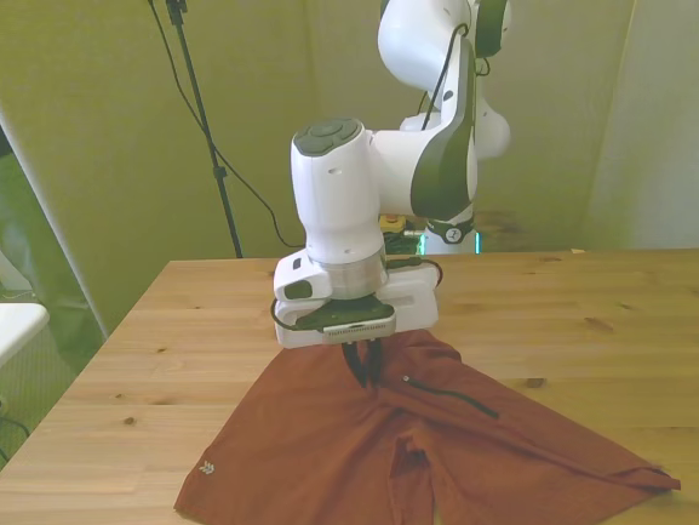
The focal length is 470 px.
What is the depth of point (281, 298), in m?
0.530
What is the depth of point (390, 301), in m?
0.567
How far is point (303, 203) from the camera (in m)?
0.474
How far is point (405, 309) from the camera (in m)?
0.573
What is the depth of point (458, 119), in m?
0.527
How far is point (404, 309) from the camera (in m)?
0.573
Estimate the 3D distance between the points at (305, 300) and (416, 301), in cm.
13.2
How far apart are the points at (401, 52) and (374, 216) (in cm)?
26.2
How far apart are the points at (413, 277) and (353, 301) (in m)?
0.077
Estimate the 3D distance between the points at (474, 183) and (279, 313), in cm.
26.6
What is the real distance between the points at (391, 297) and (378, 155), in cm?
16.4
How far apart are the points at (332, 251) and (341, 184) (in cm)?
7.5
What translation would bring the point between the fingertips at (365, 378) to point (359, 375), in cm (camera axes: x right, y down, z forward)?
-0.8, -0.9, -2.1
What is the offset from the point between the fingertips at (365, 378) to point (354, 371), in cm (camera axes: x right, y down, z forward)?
-1.4, -1.5, -2.6
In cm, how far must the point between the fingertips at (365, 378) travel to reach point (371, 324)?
11.3
